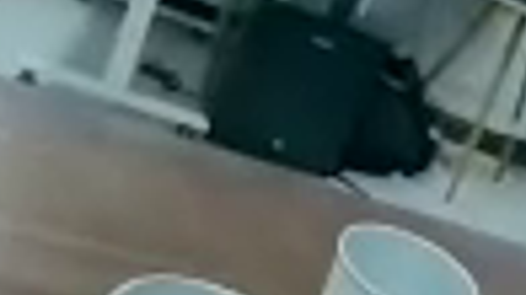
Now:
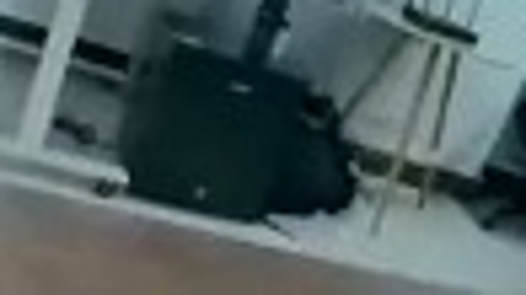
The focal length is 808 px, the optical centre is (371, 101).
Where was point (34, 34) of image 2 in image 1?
out of view
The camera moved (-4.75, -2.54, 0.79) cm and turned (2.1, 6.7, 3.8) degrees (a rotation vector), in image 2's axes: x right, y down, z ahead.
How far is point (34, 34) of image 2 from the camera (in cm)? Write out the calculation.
In image 1: out of view, so can't triangulate
Depth ≈ 294.8 cm
